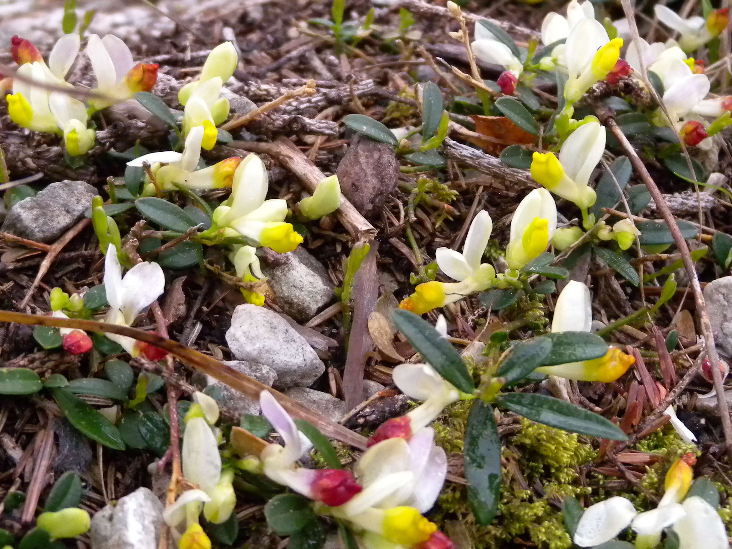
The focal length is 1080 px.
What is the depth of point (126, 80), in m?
0.216
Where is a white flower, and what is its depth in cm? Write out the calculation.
Pixel: (188, 167)
Endpoints: (130, 160), (233, 171)
Apparent size = √((233 - 130)² + (171 - 160)²) = 104 px
True size ≈ 2.0 cm
Depth = focal length · true size / apparent size = 1080 · 2.0 / 104 = 20.8 cm
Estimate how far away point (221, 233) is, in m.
0.196
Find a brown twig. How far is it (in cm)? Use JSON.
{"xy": [697, 298], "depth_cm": 19.7}
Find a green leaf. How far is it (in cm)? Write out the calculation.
Pixel: (559, 415)
Endpoints: (497, 396), (628, 437)
Apparent size = √((628 - 497)² + (437 - 396)²) = 137 px
True size ≈ 2.2 cm
Depth = focal length · true size / apparent size = 1080 · 2.2 / 137 = 17.3 cm
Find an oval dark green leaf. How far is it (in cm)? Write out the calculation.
Pixel: (433, 348)
Endpoints: (394, 310), (473, 387)
Apparent size = √((473 - 394)² + (387 - 310)²) = 110 px
True size ≈ 1.8 cm
Depth = focal length · true size / apparent size = 1080 · 1.8 / 110 = 17.7 cm
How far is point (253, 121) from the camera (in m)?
0.225
